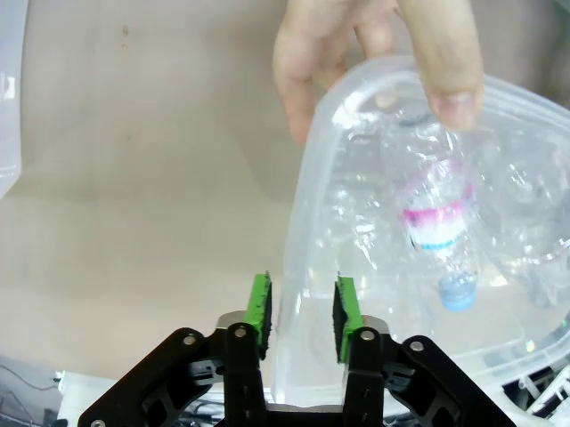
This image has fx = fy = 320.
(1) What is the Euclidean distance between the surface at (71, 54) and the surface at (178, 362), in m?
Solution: Approximately 0.255 metres.
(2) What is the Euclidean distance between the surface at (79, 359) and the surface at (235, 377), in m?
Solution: Approximately 0.402 metres.
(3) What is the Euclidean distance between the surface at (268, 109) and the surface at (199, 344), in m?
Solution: Approximately 0.200 metres.
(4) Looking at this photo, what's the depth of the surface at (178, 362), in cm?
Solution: Its depth is about 9.4 centimetres.
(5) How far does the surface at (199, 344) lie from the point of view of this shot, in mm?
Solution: Roughly 103 millimetres.
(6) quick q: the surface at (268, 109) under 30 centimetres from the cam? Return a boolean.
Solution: True
